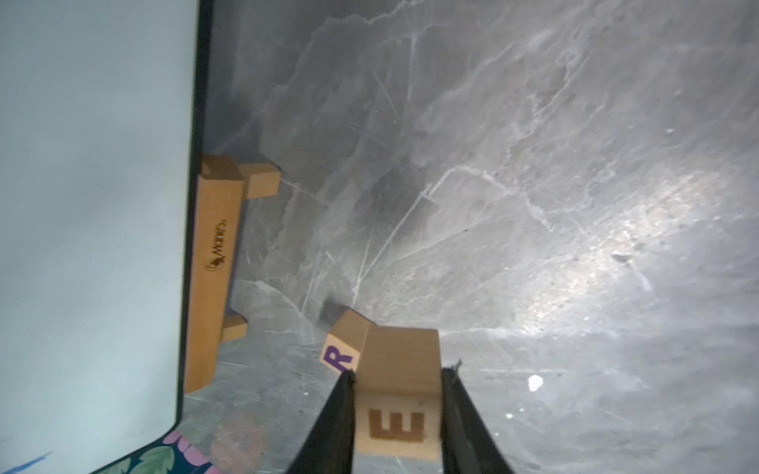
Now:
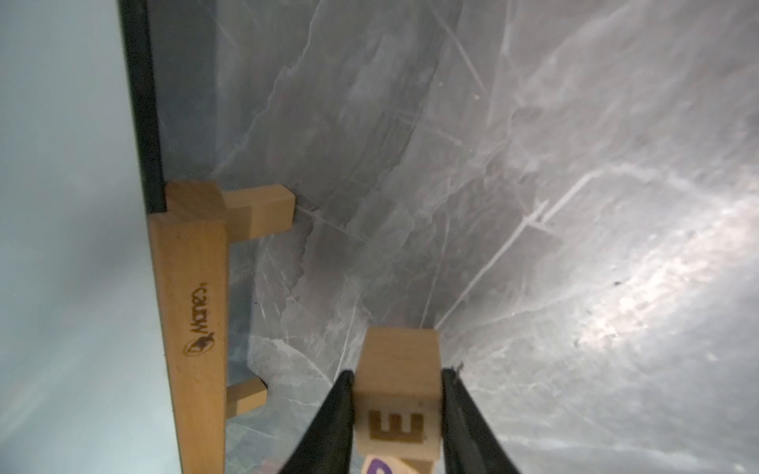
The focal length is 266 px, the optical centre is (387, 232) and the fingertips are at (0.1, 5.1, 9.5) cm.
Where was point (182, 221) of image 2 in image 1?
[218, 179]
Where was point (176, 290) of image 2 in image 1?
[207, 222]
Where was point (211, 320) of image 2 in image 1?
[224, 246]
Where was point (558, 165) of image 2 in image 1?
[436, 163]
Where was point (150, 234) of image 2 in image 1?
[194, 184]
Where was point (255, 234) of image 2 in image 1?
[251, 196]
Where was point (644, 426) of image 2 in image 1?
[482, 314]
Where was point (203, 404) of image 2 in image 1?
[209, 311]
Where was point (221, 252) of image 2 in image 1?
[238, 201]
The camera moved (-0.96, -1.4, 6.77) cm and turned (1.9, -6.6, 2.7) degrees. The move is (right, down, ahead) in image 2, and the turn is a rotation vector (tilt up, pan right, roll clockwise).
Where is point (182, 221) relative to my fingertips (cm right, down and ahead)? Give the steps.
Same point in image 1: (218, 179)
Lens distortion: small
With the camera's turn undone = (218, 179) rotated by (-1.9, 6.6, -2.7) degrees = (257, 198)
Disparity in x = 257 - 182 = 75 px
Pixels from centre = 257 - 387 = -130 px
Depth = (focal length × move right - pixels from centre × move ahead) / disparity = (266 × (-0.96) - (-130) × 6.77) / 75 = (-255.36 - (-880.1)) / 75 = 624.74 / 75 = 8.3 cm
Right of the camera = (x - centre x) × depth / focal length = (182 - 387) × 8.3 / 266 = -6.4 cm
Down from the camera = (y - centre y) × depth / focal length = (221 - 232) × 8.3 / 266 = -0.3 cm
Offset = (right, down, depth) - fingertips = (-6.4, -0.3, 8.3) - (0.1, 5.1, 9.5) = (-6.5, -5.4, -1.2) cm
If I closed now, would that point be between the fingertips? no
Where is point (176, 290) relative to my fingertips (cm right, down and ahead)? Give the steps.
Same point in image 1: (207, 222)
Lens distortion: small
With the camera's turn undone = (207, 222) rotated by (-1.9, 6.6, -2.7) degrees = (249, 238)
Disparity in x = 249 - 176 = 73 px
Pixels from centre = 249 - 387 = -138 px
Depth = (focal length × move right - pixels from centre × move ahead) / disparity = (266 × (-0.96) - (-138) × 6.77) / 73 = (-255.36 - (-934.26)) / 73 = 678.9 / 73 = 9.3 cm
Right of the camera = (x - centre x) × depth / focal length = (176 - 387) × 9.3 / 266 = -7.4 cm
Down from the camera = (y - centre y) × depth / focal length = (290 - 232) × 9.3 / 266 = 2.0 cm
Offset = (right, down, depth) - fingertips = (-7.4, 2.0, 9.3) - (0.1, 5.1, 9.5) = (-7.5, -3.1, -0.2) cm
If I closed now, would that point be between the fingertips? no
